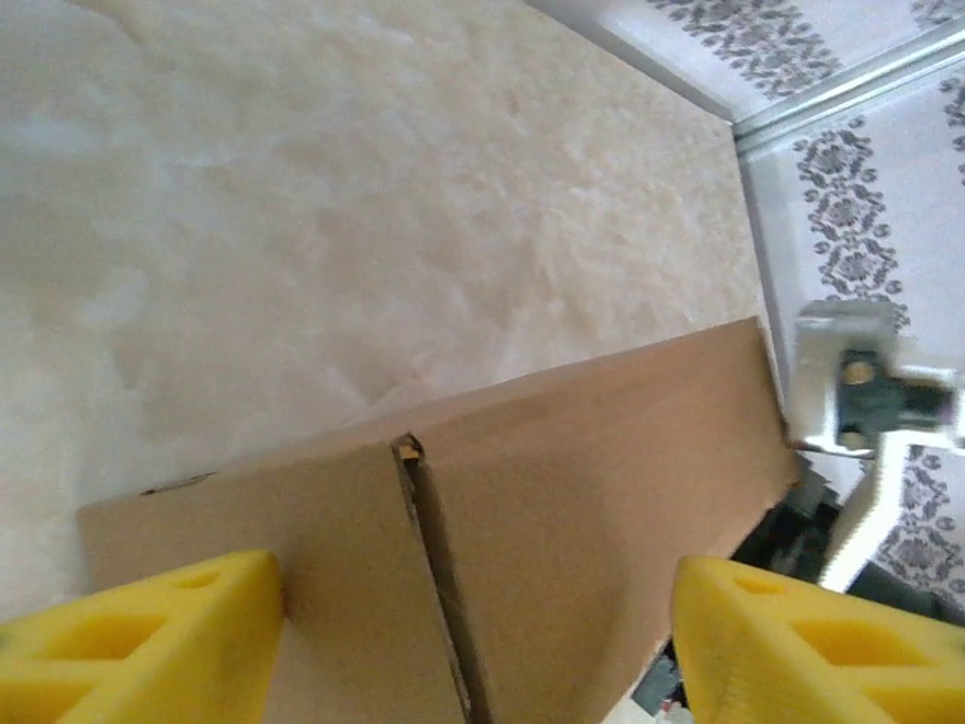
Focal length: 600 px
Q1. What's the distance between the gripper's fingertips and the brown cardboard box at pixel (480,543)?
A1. ~1.4 cm.

